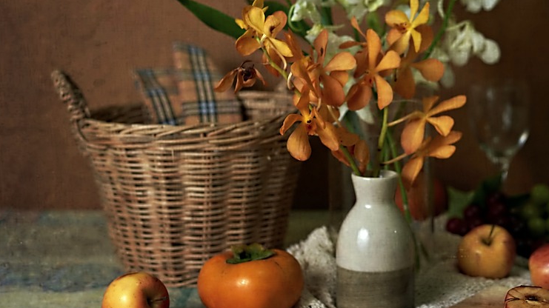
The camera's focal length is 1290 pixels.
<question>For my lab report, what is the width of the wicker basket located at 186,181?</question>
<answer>0.20 meters</answer>
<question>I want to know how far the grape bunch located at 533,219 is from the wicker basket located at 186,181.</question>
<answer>0.37 meters</answer>
